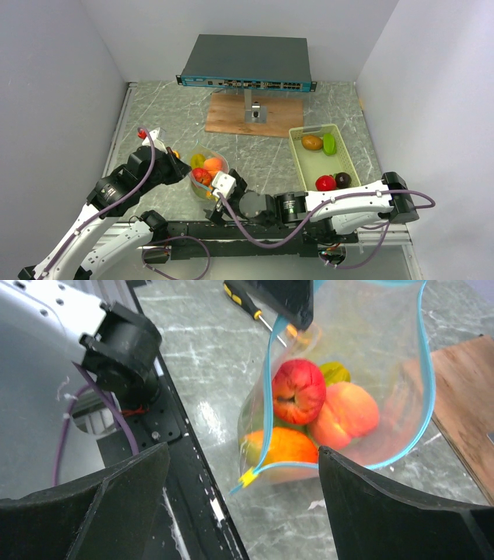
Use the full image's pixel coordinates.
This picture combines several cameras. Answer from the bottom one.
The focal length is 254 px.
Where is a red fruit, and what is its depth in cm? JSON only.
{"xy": [298, 392], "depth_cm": 25.8}
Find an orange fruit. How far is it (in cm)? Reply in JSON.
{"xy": [282, 446], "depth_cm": 26.6}
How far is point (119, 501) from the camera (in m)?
0.095
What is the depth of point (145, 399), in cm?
37.4
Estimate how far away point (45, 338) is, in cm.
26.2
